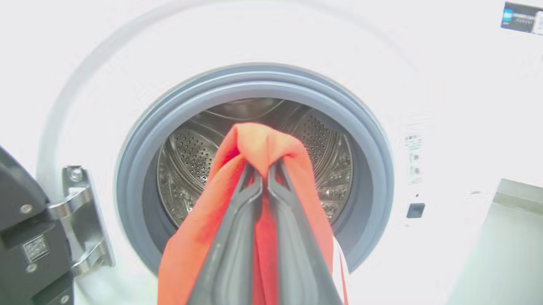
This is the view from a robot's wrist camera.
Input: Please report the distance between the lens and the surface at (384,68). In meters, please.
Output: 0.214 meters
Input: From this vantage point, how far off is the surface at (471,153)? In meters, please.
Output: 0.240 meters
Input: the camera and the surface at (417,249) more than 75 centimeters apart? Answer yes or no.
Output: No
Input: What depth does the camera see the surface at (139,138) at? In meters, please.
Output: 0.221 meters
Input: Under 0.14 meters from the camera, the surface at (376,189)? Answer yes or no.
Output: No
